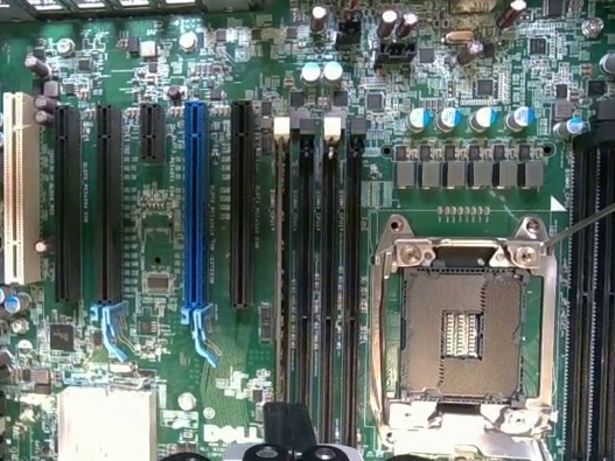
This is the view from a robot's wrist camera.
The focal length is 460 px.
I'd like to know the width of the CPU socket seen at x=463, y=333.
About 7.7 centimeters, judging by the image.

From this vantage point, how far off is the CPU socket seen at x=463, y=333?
20.0 centimeters from the camera.

